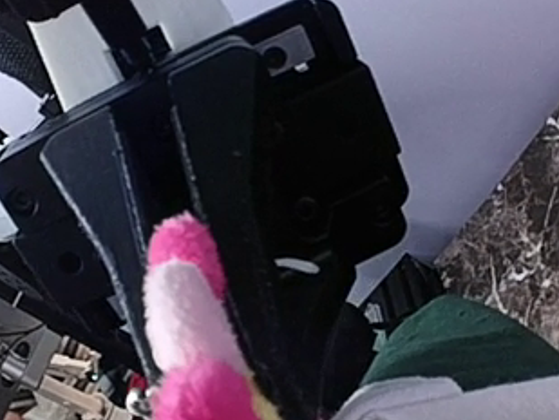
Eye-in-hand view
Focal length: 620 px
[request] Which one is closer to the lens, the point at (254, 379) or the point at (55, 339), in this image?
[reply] The point at (254, 379)
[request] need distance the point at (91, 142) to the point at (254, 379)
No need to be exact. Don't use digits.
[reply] Seven centimetres
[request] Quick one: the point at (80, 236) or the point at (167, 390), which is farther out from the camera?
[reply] The point at (80, 236)
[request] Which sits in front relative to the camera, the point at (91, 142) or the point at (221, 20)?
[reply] The point at (91, 142)
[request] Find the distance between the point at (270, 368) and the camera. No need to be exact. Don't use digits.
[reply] Eight centimetres
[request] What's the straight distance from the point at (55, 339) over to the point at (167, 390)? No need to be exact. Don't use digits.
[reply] Ninety-one centimetres
